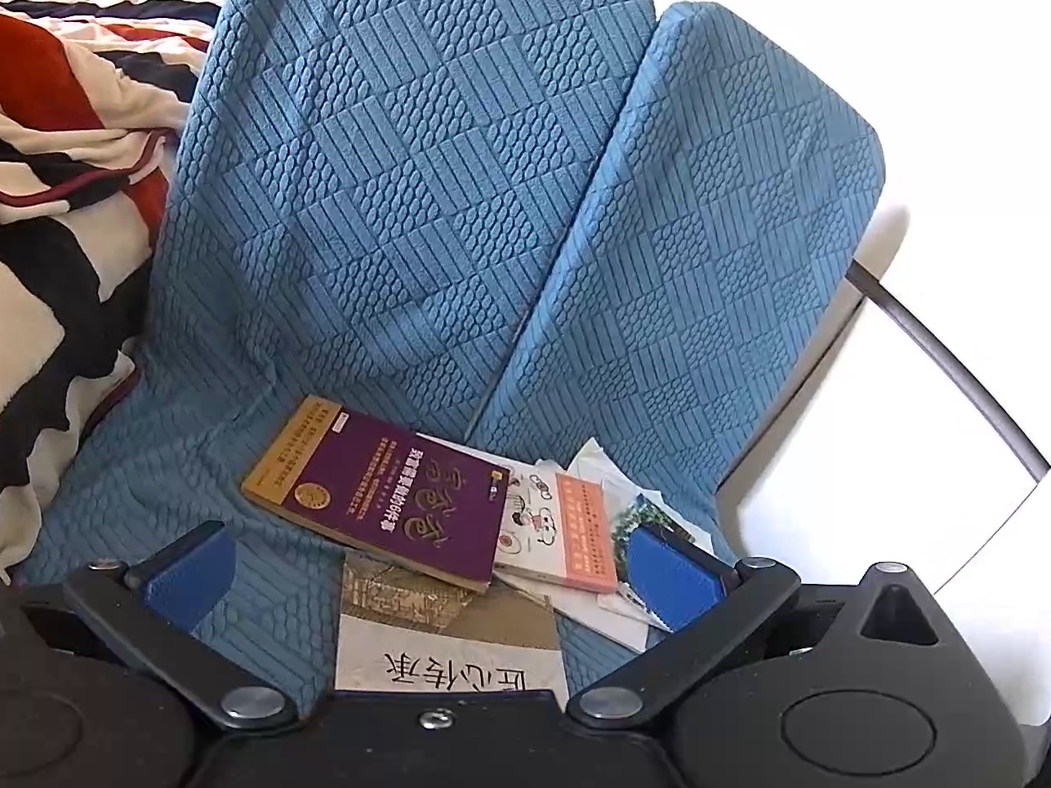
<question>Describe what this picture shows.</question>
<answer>A black gripper reaches toward a small pile of books and papers lying on a seat with a textured cover, next to a patterned blanket.</answer>
<question>The length of the purple book located at (x=380, y=492) is what? Give it in metres. Digits only.</question>
<answer>0.223</answer>
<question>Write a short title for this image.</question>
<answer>Gripper above books on a covered seat</answer>
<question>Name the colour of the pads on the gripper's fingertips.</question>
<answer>Blue</answer>
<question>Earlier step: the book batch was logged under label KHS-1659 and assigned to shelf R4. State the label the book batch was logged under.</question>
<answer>KHS-1659</answer>
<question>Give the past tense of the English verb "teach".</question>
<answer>Taught</answer>
